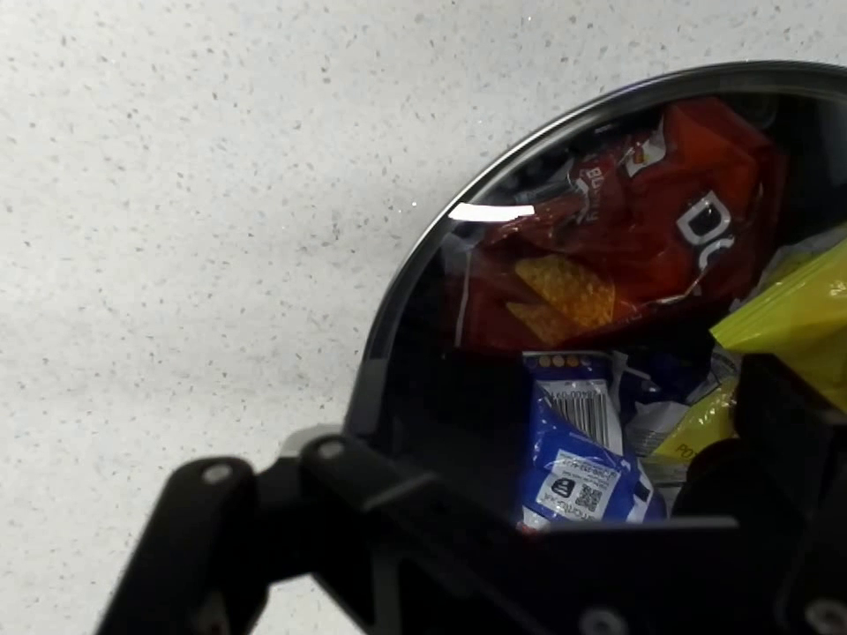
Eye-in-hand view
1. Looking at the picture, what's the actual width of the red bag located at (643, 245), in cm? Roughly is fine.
About 7 cm
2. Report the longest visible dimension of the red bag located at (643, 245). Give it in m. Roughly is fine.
About 0.13 m
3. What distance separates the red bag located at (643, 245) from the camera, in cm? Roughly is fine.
About 25 cm
